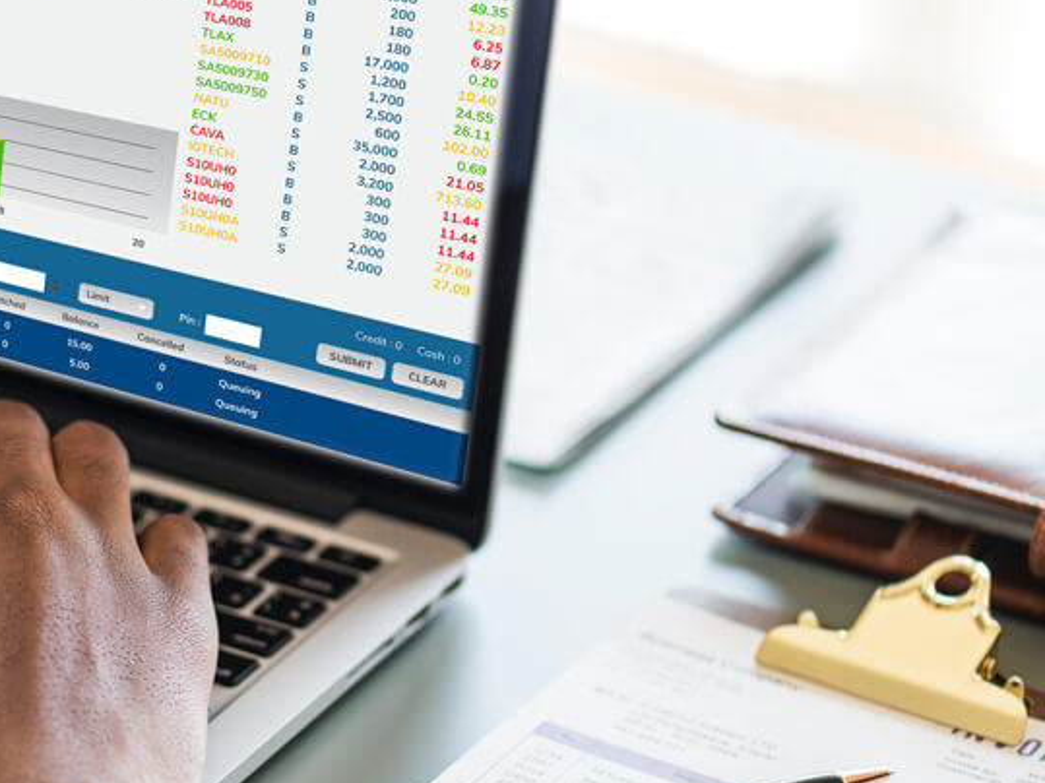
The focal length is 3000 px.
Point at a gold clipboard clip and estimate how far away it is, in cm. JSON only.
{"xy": [914, 654], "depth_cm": 88.7}
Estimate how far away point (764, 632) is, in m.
0.918
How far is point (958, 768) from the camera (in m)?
0.850
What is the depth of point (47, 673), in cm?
77.0
